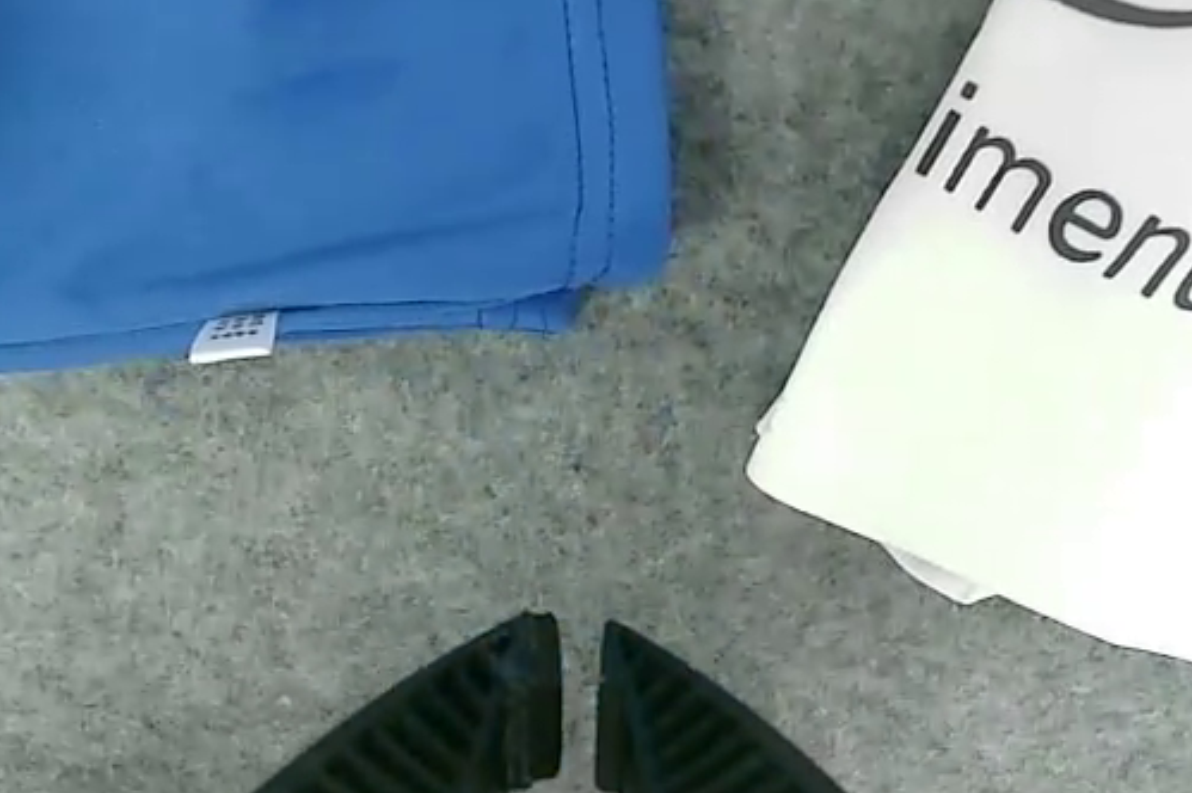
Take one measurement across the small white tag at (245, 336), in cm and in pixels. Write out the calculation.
True size: about 1.8 cm
Edges: (192, 343), (278, 333)
Size in the image = sqrt((278 - 192)^2 + (343 - 333)^2) = 87 px
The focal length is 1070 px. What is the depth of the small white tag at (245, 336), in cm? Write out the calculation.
Depth = focal length * true size / size in the image = 1070 * 1.8 / 87 = 22.1 cm
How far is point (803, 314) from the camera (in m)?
0.224
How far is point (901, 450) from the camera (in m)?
0.209
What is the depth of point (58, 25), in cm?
19.9
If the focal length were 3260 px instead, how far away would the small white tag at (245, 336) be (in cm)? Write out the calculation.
Depth = focal length * true size / size in the image = 3260 * 1.8 / 87 = 67.4 cm
